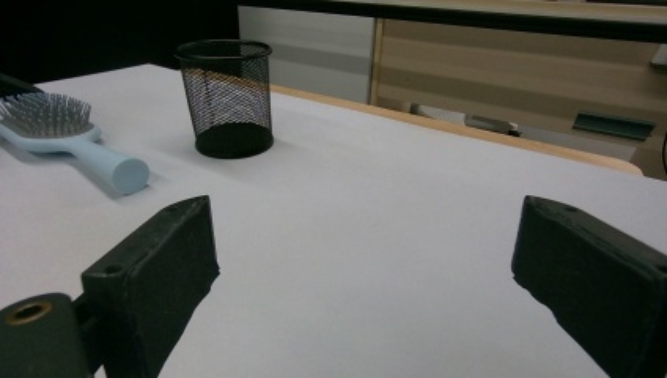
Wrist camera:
the cup width (real) ... 3 inches
nearest to cam (the handle at (123, 170)|the brush) ... the handle
the cup length estimate ... 5 inches
the handle at (123, 170) to the brush at (44, 125) straight line ... 6 inches
